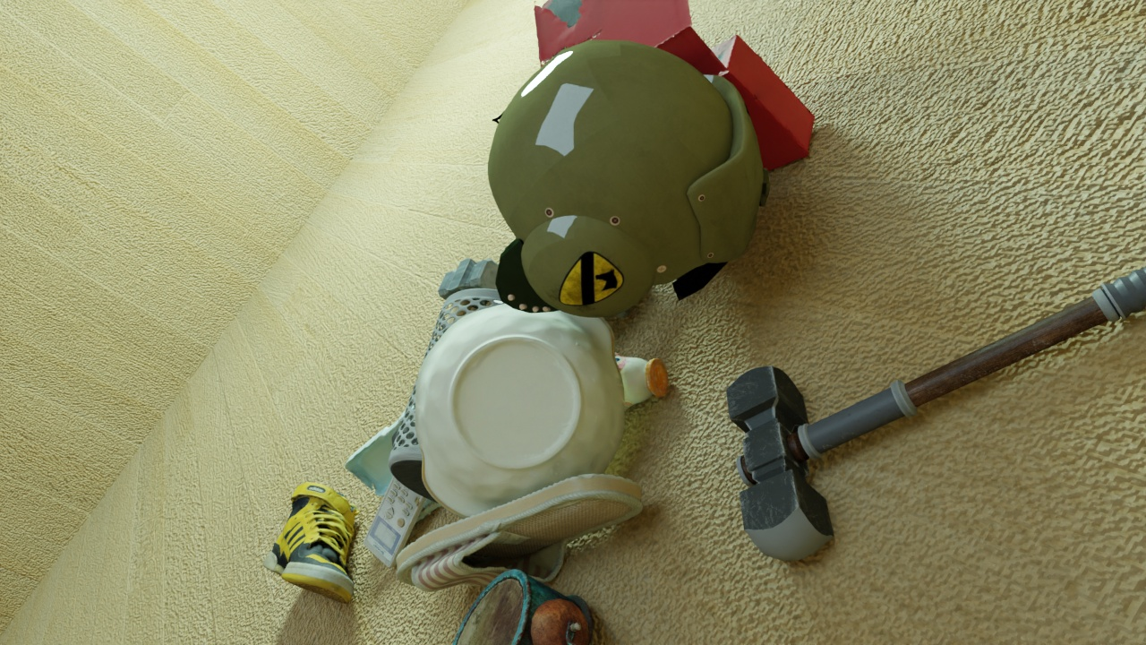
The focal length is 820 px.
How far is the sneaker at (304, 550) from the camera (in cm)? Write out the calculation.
Edge pixels: (342, 495), (302, 588)
Actual size across the view ~ 12.5 cm
Size in the image = sqrt((342 - 302)**2 + (588 - 495)**2) = 101 px
Distance from the camera = focal length * actual size / size in the image = 820 * 12.5 / 101 = 101.5 cm
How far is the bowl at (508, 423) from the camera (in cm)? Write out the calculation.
Edge pixels: (498, 305), (498, 506)
Actual size across the view ~ 17.2 cm
Size in the image = 506 - 305 = 201 px
Distance from the camera = focal length * actual size / size in the image = 820 * 17.2 / 201 = 70.2 cm
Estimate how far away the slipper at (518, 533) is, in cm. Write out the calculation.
Edge pixels: (400, 580), (640, 488)
Actual size across the view ~ 22.0 cm
Size in the image = sqrt((640 - 400)**2 + (580 - 488)**2) = 257 px
Distance from the camera = focal length * actual size / size in the image = 820 * 22.0 / 257 = 70.2 cm
